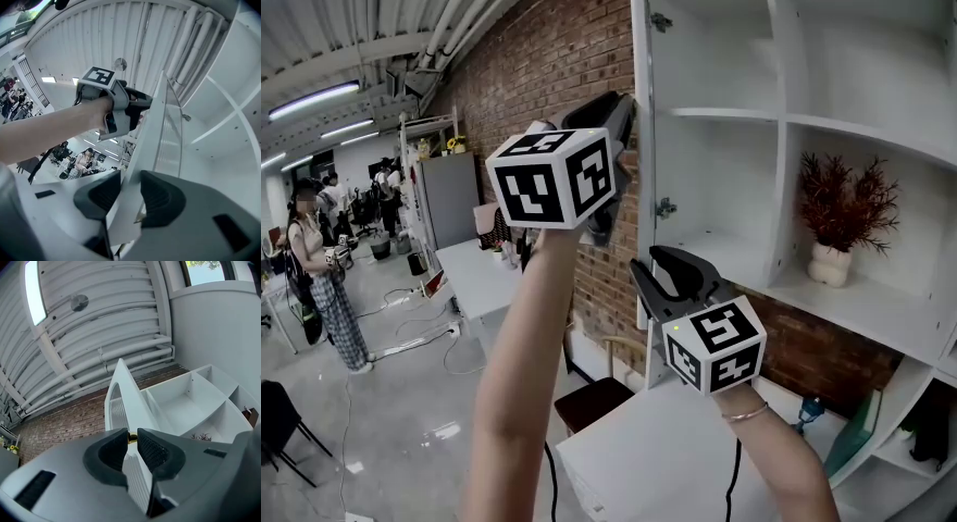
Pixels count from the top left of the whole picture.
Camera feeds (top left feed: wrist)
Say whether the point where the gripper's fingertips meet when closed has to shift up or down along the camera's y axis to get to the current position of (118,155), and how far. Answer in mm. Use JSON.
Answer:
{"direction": "down", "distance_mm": 1467}

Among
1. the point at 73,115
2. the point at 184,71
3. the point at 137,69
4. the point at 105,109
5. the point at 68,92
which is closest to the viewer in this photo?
the point at 73,115

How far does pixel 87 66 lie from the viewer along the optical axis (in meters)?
1.373

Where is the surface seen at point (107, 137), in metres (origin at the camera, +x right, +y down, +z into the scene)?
(-0.037, 0.012, 0.120)

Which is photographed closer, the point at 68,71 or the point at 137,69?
the point at 137,69

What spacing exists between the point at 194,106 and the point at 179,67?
71.6 cm

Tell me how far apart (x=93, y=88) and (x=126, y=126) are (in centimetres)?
10.3

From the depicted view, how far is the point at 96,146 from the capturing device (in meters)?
4.784

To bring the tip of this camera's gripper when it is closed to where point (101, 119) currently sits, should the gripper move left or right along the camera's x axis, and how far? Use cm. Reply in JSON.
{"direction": "left", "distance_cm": 4.7}

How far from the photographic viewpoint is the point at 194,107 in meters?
0.431

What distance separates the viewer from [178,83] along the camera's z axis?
0.815 meters

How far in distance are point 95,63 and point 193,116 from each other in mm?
2009

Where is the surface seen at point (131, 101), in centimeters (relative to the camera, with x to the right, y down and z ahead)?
(0.2, -6.5, 16.2)

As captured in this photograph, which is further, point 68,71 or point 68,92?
point 68,92

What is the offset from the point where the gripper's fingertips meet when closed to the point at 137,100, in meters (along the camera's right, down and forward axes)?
(0.024, -0.122, 0.062)

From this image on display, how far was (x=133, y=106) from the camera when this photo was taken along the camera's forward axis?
6.93 inches

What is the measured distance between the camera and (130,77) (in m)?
1.371

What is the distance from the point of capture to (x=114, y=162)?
4.572 metres

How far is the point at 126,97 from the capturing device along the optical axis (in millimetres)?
133

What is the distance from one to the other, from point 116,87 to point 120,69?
115.8 centimetres

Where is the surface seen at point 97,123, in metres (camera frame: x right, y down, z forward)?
(-0.063, -0.014, 0.139)

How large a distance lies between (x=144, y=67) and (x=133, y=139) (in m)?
2.622

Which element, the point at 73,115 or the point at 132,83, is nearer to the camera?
the point at 73,115

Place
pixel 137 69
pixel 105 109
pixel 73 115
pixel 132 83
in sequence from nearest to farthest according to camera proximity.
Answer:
pixel 73 115 < pixel 105 109 < pixel 137 69 < pixel 132 83

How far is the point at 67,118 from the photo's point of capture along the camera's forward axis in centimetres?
10.6

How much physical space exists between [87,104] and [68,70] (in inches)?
114.06

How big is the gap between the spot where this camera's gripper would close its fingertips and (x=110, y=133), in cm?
5.7
